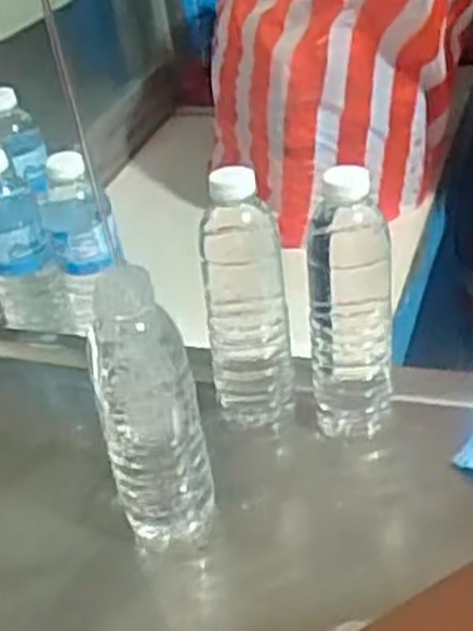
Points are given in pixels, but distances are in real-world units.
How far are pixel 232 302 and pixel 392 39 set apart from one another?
36.5cm

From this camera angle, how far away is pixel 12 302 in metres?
0.855

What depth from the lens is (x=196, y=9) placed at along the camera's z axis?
139.7 centimetres

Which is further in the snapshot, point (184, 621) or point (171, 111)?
point (171, 111)

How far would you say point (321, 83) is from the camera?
35.52 inches

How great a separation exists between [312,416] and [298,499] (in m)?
0.090

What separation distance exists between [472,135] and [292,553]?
0.603 m

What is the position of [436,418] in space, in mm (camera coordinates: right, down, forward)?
(157, 81, 698)

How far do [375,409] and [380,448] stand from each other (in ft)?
0.102

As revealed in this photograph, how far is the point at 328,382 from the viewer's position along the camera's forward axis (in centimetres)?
67.5

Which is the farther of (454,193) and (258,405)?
(454,193)

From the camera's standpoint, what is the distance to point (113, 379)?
0.544m

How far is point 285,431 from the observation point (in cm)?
71.9

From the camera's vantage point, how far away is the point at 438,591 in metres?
0.413

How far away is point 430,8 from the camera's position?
2.859 feet

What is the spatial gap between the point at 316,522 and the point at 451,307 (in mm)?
644

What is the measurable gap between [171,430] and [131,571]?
0.384 ft

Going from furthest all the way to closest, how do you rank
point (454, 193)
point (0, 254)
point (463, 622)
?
point (454, 193)
point (0, 254)
point (463, 622)

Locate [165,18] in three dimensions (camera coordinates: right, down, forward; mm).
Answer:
(-101, -425, 1351)

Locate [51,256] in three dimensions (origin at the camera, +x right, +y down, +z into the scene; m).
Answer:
(-0.161, -0.050, 0.803)

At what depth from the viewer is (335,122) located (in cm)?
93.7

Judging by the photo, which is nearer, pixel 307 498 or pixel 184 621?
pixel 184 621

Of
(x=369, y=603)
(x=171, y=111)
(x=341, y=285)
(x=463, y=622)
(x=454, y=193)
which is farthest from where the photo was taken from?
(x=171, y=111)
